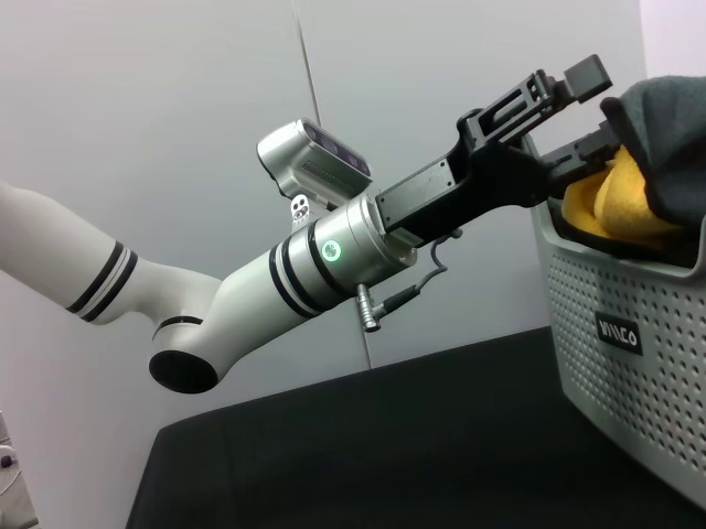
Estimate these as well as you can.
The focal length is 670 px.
Input: More than 20 cm between the camera and the surface at (690, 416)? (yes/no)
Output: Yes.
Input: Tell me how much more distant the surface at (74, 368) is than the surface at (194, 363). Report lengths in centimetres.
Output: by 25.9 cm
Input: At what distance from the camera does the surface at (268, 360) appear, in centimetres?
Output: The camera is 76.1 cm from the surface at (268, 360).
